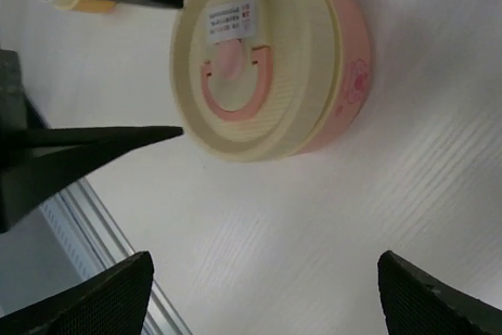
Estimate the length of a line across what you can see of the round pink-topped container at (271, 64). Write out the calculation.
Actual size: about 12.5 cm
Edge pixels: (178, 20), (358, 110)
Apparent size = sqrt((358 - 178)^2 + (110 - 20)^2) = 201 px
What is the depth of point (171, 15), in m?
0.36
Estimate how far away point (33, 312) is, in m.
0.09
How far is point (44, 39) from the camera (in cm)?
52.4
